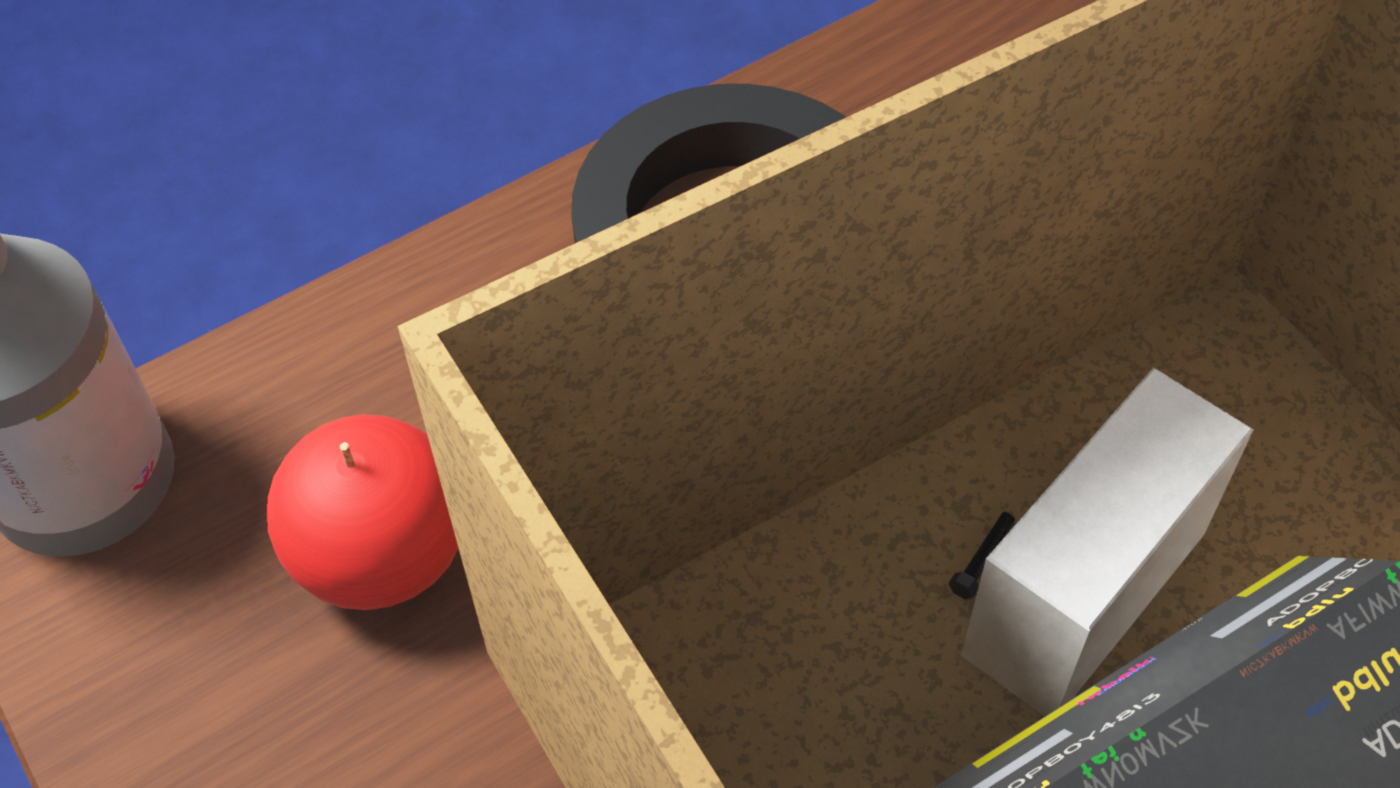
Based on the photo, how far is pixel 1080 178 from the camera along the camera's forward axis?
48.8 cm

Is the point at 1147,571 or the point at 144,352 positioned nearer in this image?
the point at 1147,571

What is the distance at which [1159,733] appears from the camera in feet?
1.25

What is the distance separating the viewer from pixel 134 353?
5.602 feet

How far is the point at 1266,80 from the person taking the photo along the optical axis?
1.657 feet

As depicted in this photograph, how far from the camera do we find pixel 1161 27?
45.0 cm

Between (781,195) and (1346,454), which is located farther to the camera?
(1346,454)

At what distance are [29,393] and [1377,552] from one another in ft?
1.34

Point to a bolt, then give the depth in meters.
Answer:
(973, 570), 0.526 meters

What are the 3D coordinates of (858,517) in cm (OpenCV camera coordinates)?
(5.1, 4.0, 54.4)

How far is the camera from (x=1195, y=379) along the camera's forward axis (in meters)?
0.57

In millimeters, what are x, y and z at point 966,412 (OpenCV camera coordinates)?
(89, 6, 565)

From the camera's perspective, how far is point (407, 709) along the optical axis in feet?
1.68

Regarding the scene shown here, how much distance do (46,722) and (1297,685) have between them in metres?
0.36

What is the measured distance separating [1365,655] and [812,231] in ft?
0.54

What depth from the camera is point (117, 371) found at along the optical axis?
1.673 feet

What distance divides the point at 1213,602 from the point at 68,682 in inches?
13.93

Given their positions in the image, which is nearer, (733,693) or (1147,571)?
(1147,571)
